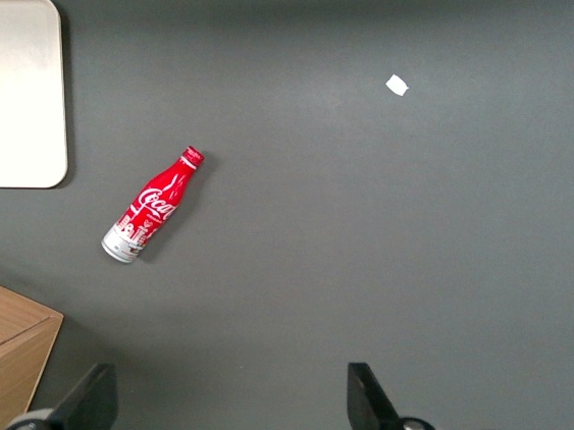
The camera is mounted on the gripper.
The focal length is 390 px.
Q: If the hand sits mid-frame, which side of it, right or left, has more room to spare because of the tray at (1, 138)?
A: right
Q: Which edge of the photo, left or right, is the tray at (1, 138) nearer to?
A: left
